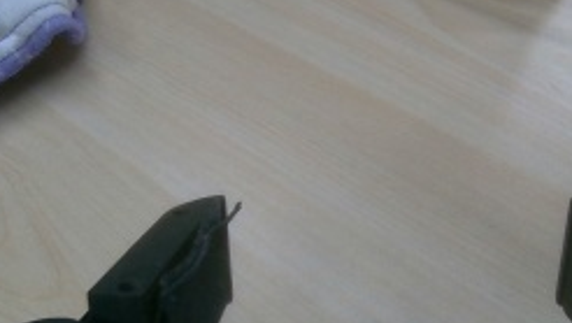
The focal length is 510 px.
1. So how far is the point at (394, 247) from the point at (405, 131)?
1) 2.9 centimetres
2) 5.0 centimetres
2
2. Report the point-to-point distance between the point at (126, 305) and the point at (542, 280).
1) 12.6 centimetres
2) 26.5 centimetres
1
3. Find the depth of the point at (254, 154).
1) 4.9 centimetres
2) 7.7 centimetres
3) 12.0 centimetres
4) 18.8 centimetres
4
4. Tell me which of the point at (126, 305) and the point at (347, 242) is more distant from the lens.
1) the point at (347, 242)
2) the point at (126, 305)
1
